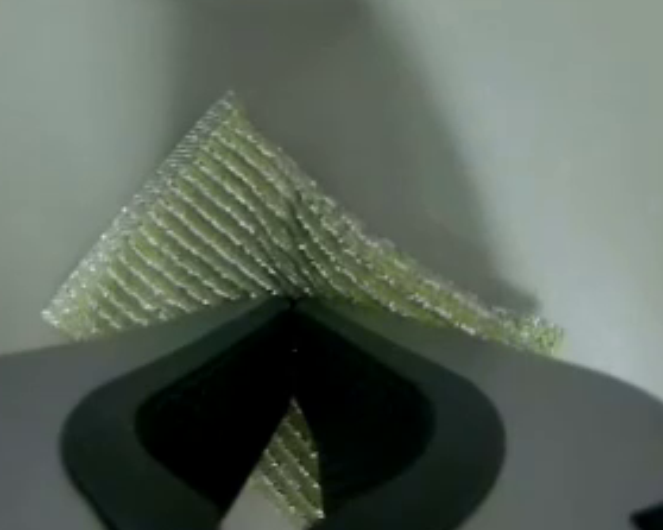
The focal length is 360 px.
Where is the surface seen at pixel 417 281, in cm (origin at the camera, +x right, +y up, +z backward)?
(3.0, -0.6, -13.0)

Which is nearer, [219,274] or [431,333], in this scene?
[431,333]

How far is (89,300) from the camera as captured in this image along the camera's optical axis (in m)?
0.125

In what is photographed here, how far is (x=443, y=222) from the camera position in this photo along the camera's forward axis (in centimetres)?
13.3

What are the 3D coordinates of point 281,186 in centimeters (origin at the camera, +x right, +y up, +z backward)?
(-1.7, 2.7, -12.4)

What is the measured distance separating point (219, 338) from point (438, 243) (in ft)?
0.274

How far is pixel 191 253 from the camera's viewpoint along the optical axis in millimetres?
126

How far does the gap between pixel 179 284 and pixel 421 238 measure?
89 millimetres

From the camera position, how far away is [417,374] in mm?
78

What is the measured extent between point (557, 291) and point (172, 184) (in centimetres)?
15.3

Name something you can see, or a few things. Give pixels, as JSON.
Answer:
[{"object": "yellow-green mesh scrubber", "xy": [224, 222]}]

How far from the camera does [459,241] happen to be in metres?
0.134

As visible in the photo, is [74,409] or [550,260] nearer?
[74,409]

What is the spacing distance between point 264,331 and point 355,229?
46mm

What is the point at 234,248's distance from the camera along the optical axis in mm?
128

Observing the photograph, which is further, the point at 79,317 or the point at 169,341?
the point at 79,317

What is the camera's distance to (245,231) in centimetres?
12.7

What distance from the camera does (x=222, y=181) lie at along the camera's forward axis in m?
0.122
